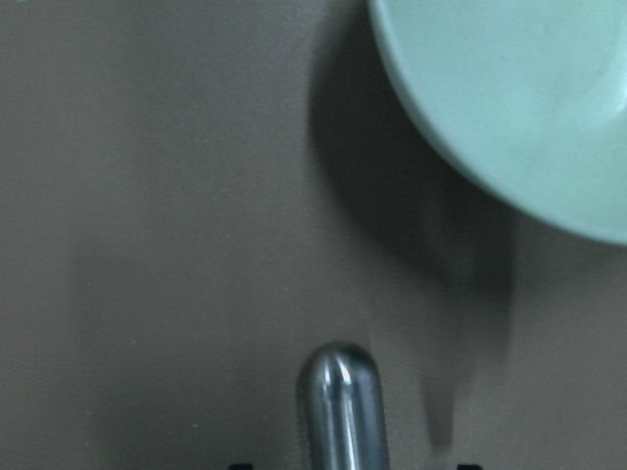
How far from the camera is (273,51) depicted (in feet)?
0.483

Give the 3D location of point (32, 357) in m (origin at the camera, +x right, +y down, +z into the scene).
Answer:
(-0.094, 0.042, 0.151)

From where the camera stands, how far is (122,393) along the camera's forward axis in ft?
0.505

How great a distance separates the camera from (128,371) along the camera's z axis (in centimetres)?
15.3

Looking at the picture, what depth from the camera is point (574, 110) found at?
5.77 inches

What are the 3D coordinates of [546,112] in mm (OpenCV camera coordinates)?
(75, -39, 146)

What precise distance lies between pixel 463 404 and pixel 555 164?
8.8cm

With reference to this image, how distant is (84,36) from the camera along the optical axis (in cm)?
14.4

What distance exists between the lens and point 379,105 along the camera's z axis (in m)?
0.150

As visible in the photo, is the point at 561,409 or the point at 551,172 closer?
the point at 551,172

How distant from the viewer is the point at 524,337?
161mm

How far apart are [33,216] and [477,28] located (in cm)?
15.5

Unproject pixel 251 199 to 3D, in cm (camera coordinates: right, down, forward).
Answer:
(-2.1, -1.1, 15.1)

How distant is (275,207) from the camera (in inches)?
5.97

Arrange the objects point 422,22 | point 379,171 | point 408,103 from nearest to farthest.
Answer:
point 408,103, point 422,22, point 379,171

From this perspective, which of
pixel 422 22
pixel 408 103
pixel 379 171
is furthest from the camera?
pixel 379 171

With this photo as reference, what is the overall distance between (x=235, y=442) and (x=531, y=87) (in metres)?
0.155

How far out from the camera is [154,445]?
0.512 ft

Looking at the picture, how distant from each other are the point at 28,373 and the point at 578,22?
21.5 cm

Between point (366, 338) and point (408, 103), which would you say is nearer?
point (408, 103)

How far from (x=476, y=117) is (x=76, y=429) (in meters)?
0.167

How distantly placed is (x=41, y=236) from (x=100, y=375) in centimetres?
5.0
